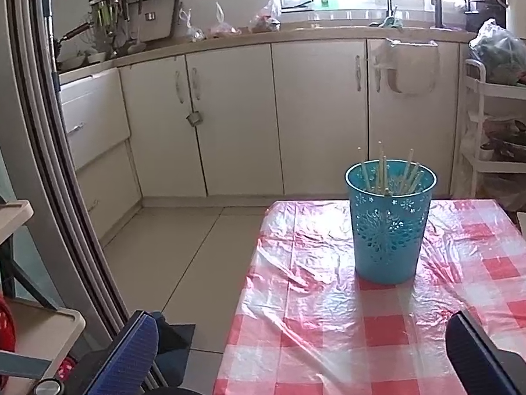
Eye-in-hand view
[INFO] the table z-depth: 0.386 m.
[INFO] width across the blue holder: 0.113 m.
[INFO] the blue holder size along longest axis: 0.197 m.
